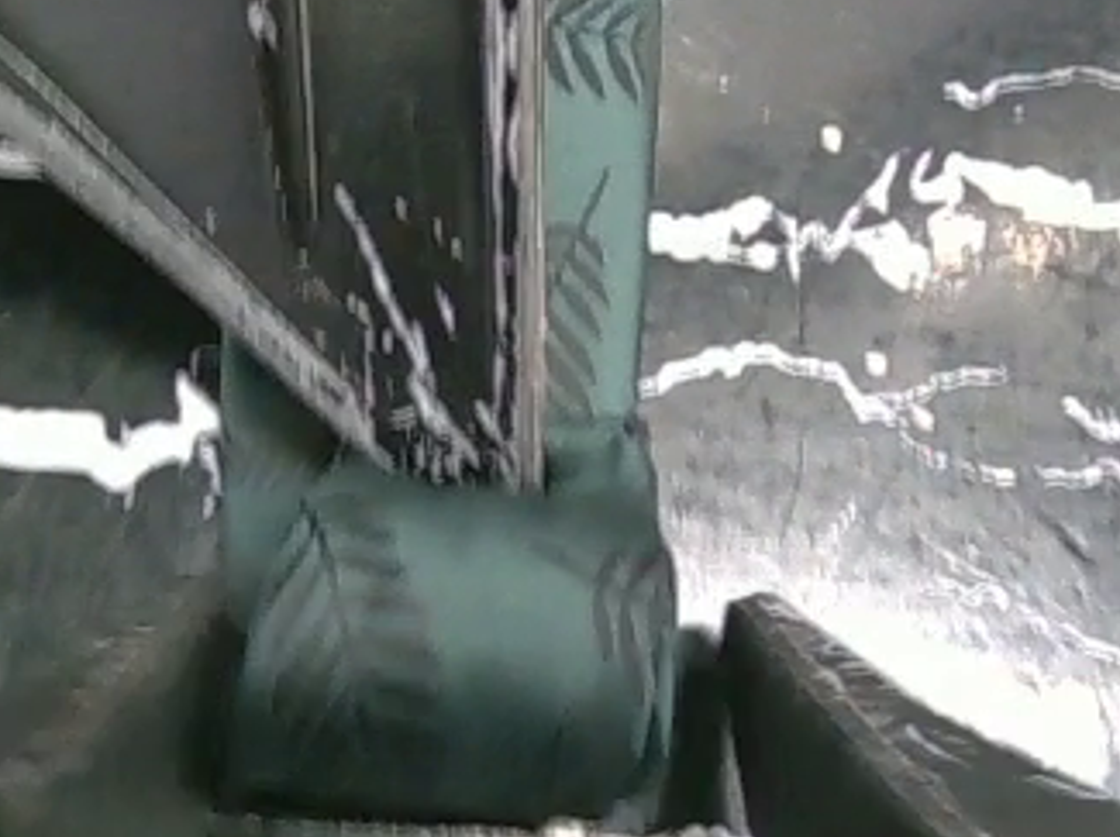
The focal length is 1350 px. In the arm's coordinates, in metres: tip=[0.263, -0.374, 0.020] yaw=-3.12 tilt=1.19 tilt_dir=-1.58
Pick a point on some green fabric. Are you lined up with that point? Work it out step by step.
Green fabric: at (460, 645)
Going straight down, the gripper lands at: (480, 627)
Error right in the picture: about -0.004 m
Error up in the picture: about -0.007 m
Picture right, in the arm's axes = (cos(yaw), sin(yaw)) = (cos(-3.12), sin(-3.12)) = (-1.000, -0.022)
Picture up, in the arm's axes = (-sin(yaw), cos(yaw)) = (0.022, -1.000)
Move = error right * picture right + error up * picture up = -0.004 * (-1.000, -0.022) + (-0.007) * (0.022, -1.000) = (0.004, 0.007) m
New position = tip + move = (0.263, -0.374) + (0.004, 0.007) = (0.267, -0.367) m
Distance to move = sqrt(0.004^2 + 0.007^2) = 0.008 m
Lined up (within 0.02 m)? 0.008 < 0.02, so yes
